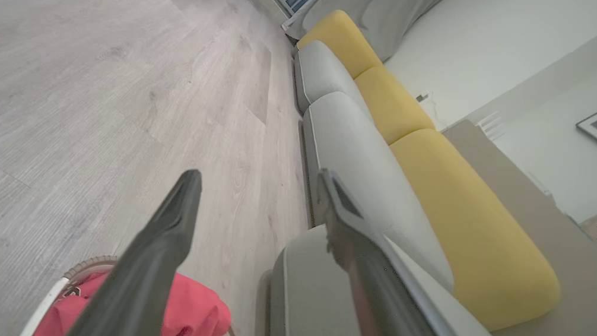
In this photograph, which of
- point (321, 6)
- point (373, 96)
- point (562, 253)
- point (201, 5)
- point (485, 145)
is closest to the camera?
point (562, 253)

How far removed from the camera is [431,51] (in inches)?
119.43

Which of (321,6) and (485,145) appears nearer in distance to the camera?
(485,145)

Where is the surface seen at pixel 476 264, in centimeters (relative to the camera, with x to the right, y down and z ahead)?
(72.8, 39.6, 129.4)

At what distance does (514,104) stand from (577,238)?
3.878ft

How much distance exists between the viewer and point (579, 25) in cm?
209.1

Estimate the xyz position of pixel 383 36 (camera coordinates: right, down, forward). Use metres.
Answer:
(0.995, -1.546, 3.391)

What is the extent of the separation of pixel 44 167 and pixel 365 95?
8.222ft

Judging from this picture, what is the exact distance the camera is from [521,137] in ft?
7.04

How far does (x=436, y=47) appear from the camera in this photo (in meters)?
3.01

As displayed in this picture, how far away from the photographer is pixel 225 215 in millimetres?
839

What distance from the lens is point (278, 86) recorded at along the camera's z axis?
1938 mm

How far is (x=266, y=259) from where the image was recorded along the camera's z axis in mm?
893

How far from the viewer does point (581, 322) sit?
3.930 feet

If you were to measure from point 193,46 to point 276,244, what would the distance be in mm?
944

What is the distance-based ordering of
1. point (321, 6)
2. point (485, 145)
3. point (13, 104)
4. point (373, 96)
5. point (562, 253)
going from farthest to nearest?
point (321, 6) > point (373, 96) > point (485, 145) > point (562, 253) > point (13, 104)

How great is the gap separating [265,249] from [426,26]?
354.5 centimetres

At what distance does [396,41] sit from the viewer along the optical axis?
11.287ft

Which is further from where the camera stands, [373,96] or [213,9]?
[373,96]

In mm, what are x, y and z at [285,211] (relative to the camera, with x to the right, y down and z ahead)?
(-53, 165, 1144)

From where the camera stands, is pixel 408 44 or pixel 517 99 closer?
pixel 517 99

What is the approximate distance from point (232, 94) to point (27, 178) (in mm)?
946

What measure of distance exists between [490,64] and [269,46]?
1.81m
